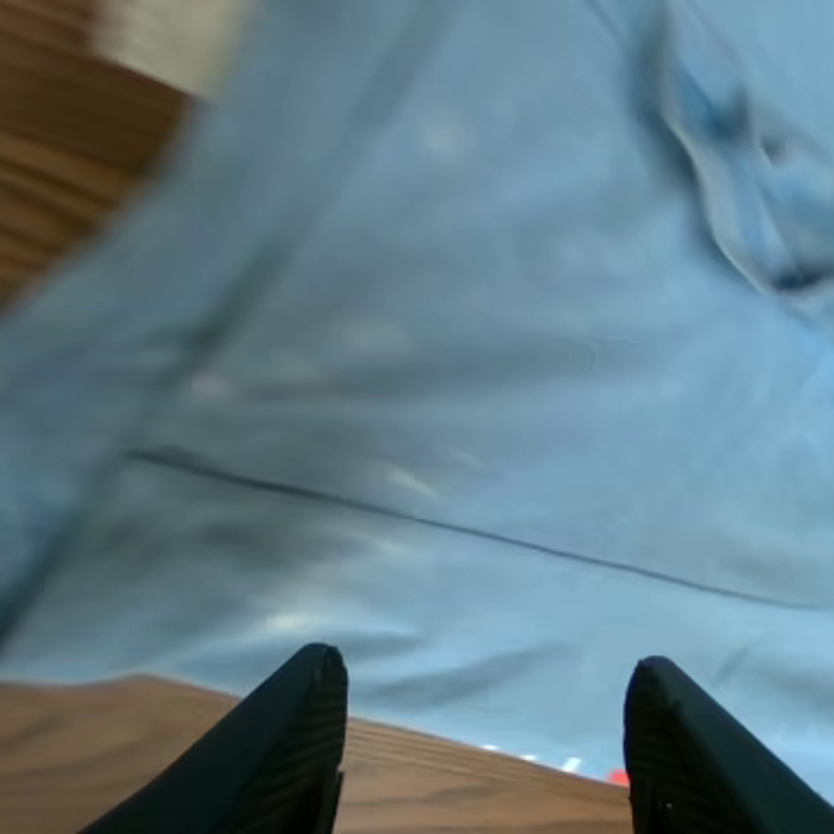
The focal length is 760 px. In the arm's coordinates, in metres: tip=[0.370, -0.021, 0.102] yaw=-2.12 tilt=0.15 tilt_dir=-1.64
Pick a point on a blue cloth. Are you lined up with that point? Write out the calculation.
Blue cloth: at (578, 357)
Where the gripper would land: (430, 383)
Gap right in the picture: about 0.040 m
Gap up in the picture: about 0.006 m
Picture right, in the arm's axes = (cos(yaw), sin(yaw)) = (cos(-2.12), sin(-2.12)) = (-0.522, -0.853)
Picture up, in the arm's axes = (-sin(yaw), cos(yaw)) = (0.853, -0.522)
Move = gap right * picture right + gap up * picture up = 0.040 * (-0.522, -0.853) + 0.006 * (0.853, -0.522) = (-0.016, -0.037) m
New position = tip + move = (0.370, -0.021) + (-0.016, -0.037) = (0.354, -0.058) m
Distance to move = sqrt((-0.016)^2 + (-0.037)^2) = 0.040 m
Lined up (within 0.02 m)? 0.040 >= 0.02, so no
